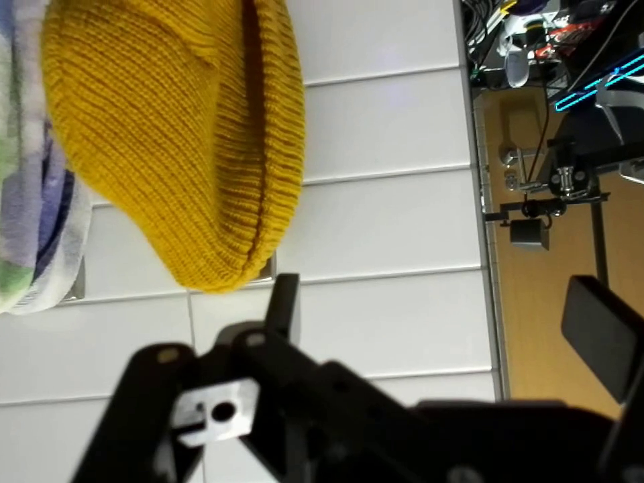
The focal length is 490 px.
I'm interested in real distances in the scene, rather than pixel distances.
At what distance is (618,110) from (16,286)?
42.53 inches

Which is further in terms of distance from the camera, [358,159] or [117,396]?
[358,159]

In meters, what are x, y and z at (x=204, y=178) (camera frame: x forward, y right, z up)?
(0.260, -0.061, 0.033)

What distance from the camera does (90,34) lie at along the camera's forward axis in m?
0.222

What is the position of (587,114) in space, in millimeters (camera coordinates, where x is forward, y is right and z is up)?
(1063, 586, 281)

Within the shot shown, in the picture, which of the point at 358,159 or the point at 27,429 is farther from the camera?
the point at 27,429

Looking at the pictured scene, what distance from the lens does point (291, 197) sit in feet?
1.025

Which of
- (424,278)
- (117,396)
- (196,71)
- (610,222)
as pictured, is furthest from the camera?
(610,222)

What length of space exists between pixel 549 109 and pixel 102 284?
1.313m

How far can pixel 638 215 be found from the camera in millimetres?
1428

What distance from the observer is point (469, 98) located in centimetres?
35.4

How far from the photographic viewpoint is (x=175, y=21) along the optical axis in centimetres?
23.5

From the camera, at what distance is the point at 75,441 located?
1.298 ft

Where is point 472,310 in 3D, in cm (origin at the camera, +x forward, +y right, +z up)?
(35.1, 10.9, -5.0)

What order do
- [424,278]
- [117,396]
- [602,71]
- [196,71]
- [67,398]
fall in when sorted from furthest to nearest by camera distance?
[602,71], [67,398], [424,278], [196,71], [117,396]

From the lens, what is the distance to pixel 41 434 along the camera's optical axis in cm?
40.0

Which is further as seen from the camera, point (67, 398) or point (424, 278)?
point (67, 398)

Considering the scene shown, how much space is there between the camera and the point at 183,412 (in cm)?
9.8

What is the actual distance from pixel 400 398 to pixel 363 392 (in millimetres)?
288

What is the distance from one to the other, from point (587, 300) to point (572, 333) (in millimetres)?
15

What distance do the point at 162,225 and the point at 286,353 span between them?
0.561ft

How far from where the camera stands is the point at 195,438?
0.368 ft

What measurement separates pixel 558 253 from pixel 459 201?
48.72 inches
